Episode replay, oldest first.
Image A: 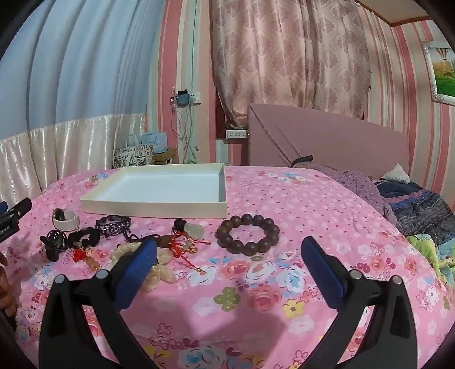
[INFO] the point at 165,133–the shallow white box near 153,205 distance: 41 inches.
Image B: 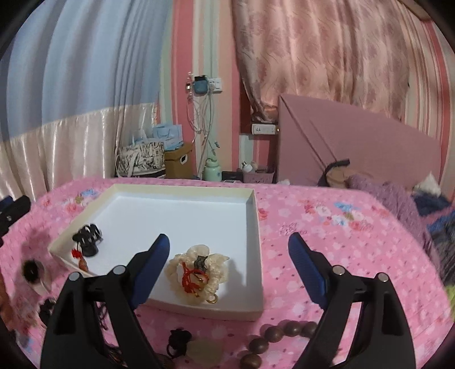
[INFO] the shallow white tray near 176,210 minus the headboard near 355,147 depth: -21 inches.
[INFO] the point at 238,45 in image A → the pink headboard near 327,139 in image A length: 37 inches.
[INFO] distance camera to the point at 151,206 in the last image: 13 inches.
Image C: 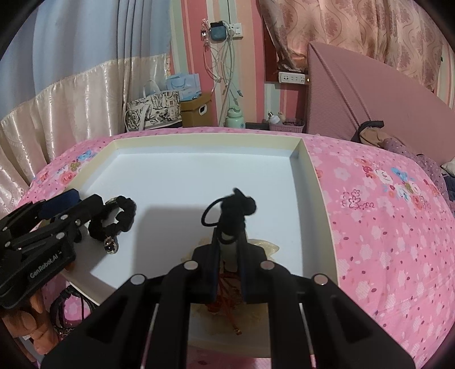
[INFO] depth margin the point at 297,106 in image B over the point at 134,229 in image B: 23 inches.
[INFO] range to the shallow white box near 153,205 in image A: 11 inches.
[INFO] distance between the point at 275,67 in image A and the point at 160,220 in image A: 49 inches.
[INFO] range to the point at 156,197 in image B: 14 inches.
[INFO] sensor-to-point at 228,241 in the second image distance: 10 inches.
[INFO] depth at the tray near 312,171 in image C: 7 inches.
